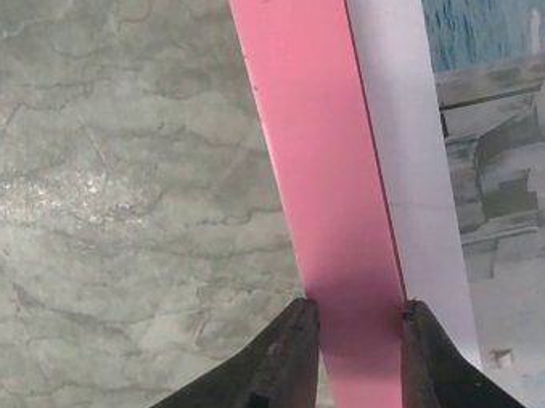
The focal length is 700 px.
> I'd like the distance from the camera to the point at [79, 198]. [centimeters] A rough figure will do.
16 cm
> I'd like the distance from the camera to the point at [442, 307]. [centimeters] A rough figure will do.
16 cm
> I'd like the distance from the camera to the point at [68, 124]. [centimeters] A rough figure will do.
16 cm
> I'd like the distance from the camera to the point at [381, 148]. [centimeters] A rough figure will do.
14 cm
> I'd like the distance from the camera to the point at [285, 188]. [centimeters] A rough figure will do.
14 cm
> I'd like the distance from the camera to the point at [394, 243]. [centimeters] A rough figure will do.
15 cm
